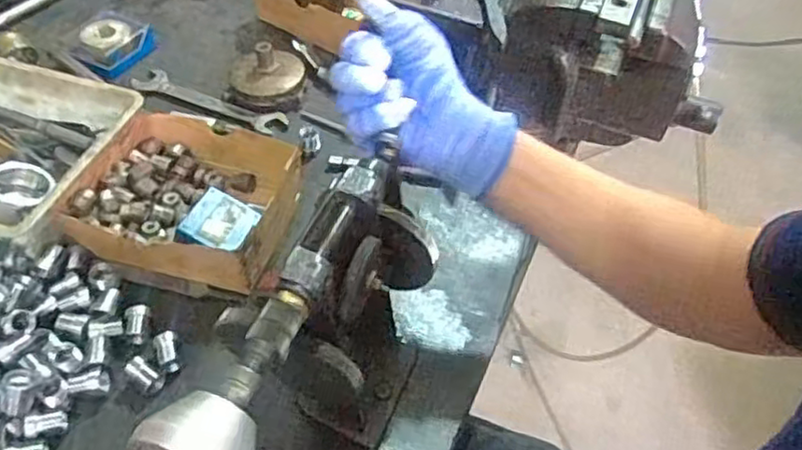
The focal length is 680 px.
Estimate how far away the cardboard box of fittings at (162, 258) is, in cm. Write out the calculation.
Endpoints: (67, 193), (281, 253)
Real span ≈ 18.8 cm
Span in pixels = sqrt((281 - 67)^2 + (253 - 193)^2) = 222 px
Depth = focal length * real span / span in pixels = 680 * 18.8 / 222 = 57.6 cm
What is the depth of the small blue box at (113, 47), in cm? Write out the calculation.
Endpoints: (73, 48), (155, 48)
Real span ≈ 8.9 cm
Span in pixels = 155 - 73 = 82 px
Depth = focal length * real span / span in pixels = 680 * 8.9 / 82 = 73.8 cm
